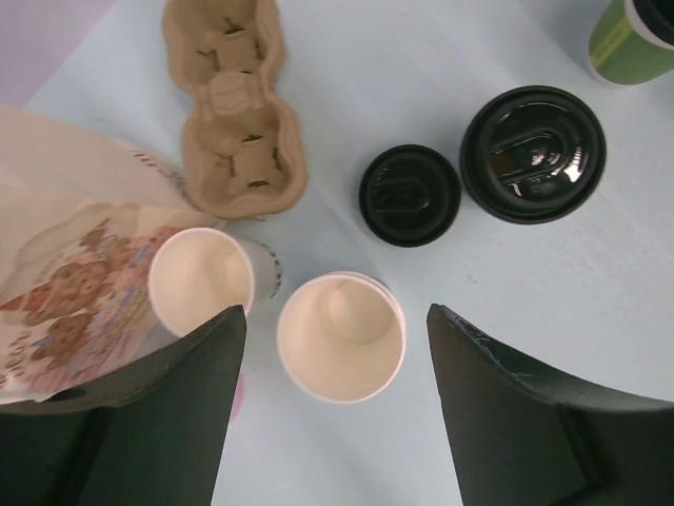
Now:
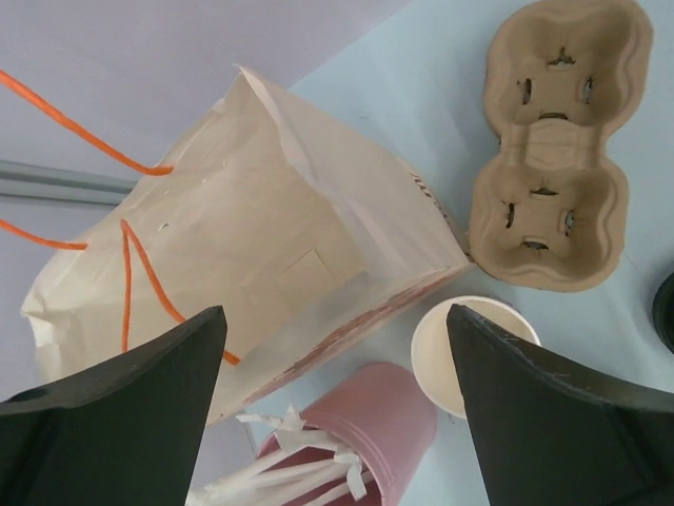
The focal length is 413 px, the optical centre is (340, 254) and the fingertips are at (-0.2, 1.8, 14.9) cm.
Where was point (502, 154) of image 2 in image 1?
[196, 111]
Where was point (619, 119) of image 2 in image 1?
[269, 61]
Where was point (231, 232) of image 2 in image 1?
out of view
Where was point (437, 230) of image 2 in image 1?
[157, 190]
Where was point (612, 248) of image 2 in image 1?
[295, 162]
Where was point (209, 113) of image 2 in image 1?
out of view
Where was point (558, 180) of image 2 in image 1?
[252, 123]
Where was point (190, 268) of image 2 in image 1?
out of view
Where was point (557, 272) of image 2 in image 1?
[265, 196]
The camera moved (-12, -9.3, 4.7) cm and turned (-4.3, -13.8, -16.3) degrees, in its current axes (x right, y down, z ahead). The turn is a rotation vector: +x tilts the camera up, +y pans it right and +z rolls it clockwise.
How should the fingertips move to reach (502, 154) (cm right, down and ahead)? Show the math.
Match in image 1: (196, 111)
Lens distortion: small
With the camera's turn undone = (196, 111) rotated by (4.3, 13.8, 16.3) degrees = (346, 61)
Disparity in x = 346 − 502 = -156 px
Pixels from centre = 346 − 340 = 6 px
Depth = (focal length × move right − pixels from centre × move ahead) / disparity = (413 × (-12) − 6 × 4.7) / (-156) = (-4956 − 28.2) / (-156) = -4984.2 / (-156) = 31.9 cm
Right of the camera ≈ 12.7 cm
Down from the camera ≈ -7.8 cm
From the fingertips = (right, down, depth) − fingertips = (12.7, -7.8, 31.9) − (-0.2, 1.8, 14.9) = (12.9, -9.6, 17.0) cm
Between the fingers? no
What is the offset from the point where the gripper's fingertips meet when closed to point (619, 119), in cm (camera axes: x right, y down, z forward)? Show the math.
Match in image 1: (269, 61)
Lens distortion: small
With the camera's turn undone = (269, 61) rotated by (4.3, 13.8, 16.3) degrees = (431, 23)
Disparity in x = 431 − 619 = -188 px
Pixels from centre = 431 − 340 = 91 px
Depth = (focal length × move right − pixels from centre × move ahead) / disparity = (413 × (-12) − 91 × 4.7) / (-188) = (-4956 − 427.7) / (-188) = -5383.7 / (-188) = 28.6 cm
Right of the camera ≈ 19.5 cm
Down from the camera ≈ -9.4 cm
From the fingertips = (right, down, depth) − fingertips = (19.5, -9.4, 28.6) − (-0.2, 1.8, 14.9) = (19.7, -11.2, 13.7) cm
Between the fingers? no
